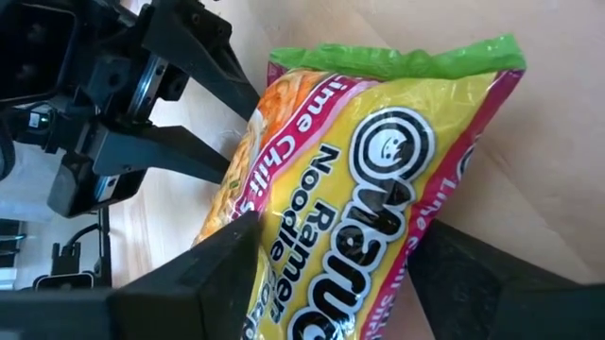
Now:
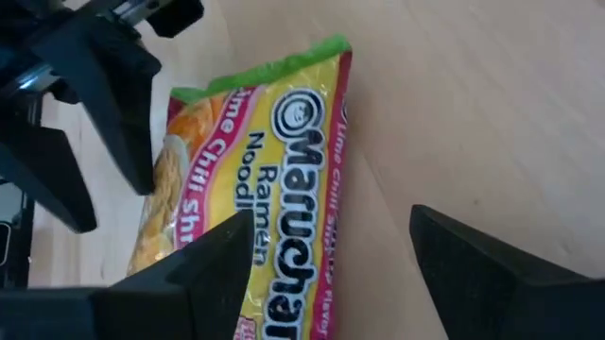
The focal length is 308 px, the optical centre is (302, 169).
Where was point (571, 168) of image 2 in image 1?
out of view
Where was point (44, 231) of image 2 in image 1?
[121, 273]
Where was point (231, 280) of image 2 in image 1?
on the gripper
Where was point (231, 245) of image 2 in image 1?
on the gripper
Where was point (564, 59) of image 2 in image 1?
out of view
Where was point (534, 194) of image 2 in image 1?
out of view
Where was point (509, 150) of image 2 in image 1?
out of view
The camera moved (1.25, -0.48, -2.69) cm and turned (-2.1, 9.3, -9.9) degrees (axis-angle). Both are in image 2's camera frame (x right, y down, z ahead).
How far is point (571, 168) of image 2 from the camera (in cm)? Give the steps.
Same point in image 1: out of view, so can't triangulate
Depth by eye ≈ 9.5 cm
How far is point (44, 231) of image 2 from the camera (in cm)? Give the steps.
Same point in image 1: (121, 273)
Lens distortion: small
Corrected for the turn = (121, 273) rotated by (2.1, -9.3, 9.9) degrees = (32, 232)
Parallax in x = 32 − 44 = -12 px
Pixels from centre = 32 − 302 = -270 px
Depth = (focal length × move right − pixels from centre × move ahead) ÷ parallax = (308 × 1.25 − (-270) × (-2.69)) ÷ (-12) = (385 − 726.3) ÷ (-12) = -341.3 ÷ (-12) = 28.4 cm
